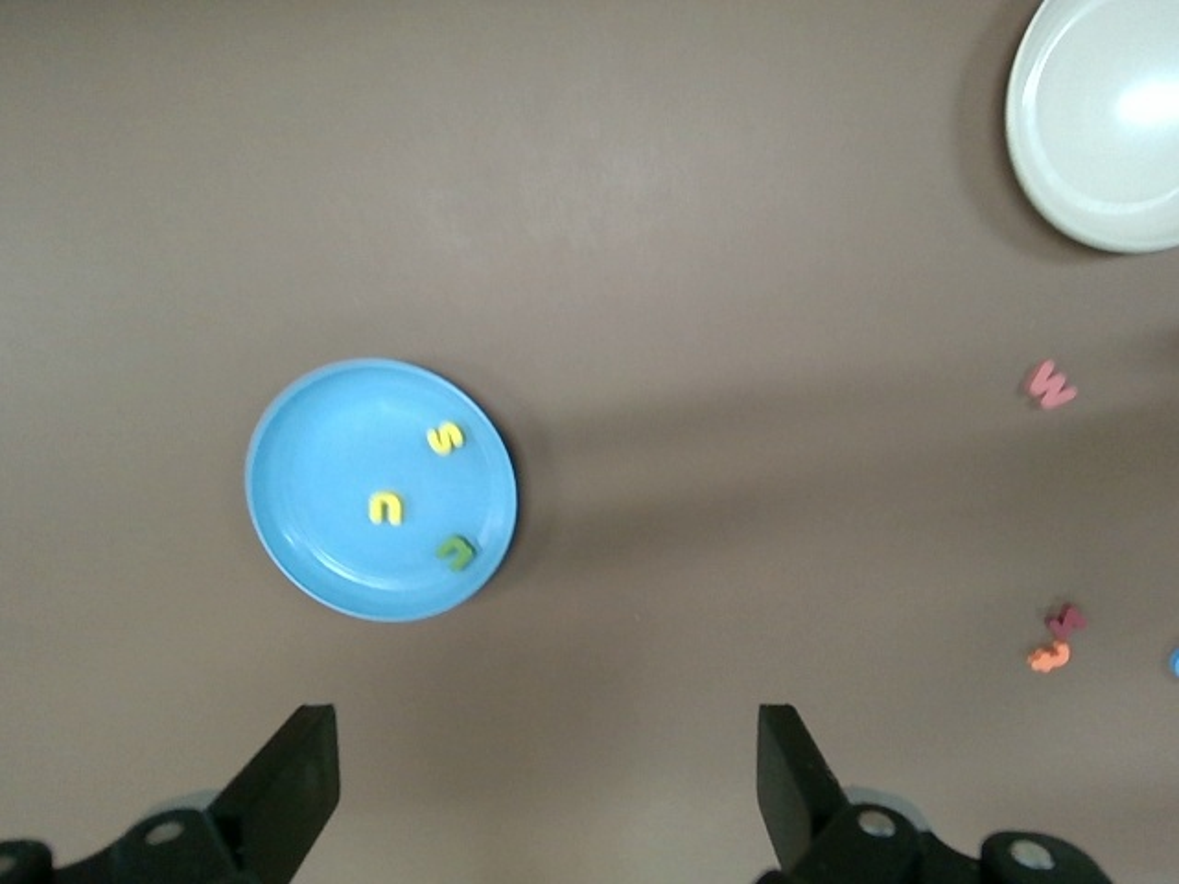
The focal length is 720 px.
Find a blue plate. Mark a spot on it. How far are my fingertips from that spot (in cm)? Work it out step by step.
Where the fingertips would meet: pixel (550, 719), depth ≈ 16.4 cm
Blue plate: pixel (378, 474), depth ≈ 53.8 cm
Forward = object depth - fingertip depth = 53.8 - 16.4 = 37.4 cm
Right of the fingertips ≈ -15.3 cm
Down from the fingertips ≈ -4.4 cm
Distance = sqrt(forward^2 + right^2 + down^2) = sqrt(37.4^2 + (-15.3)^2 + (-4.4)^2) = 40.6 cm
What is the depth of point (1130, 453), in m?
0.532
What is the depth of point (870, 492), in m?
0.540
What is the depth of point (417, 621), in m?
0.568
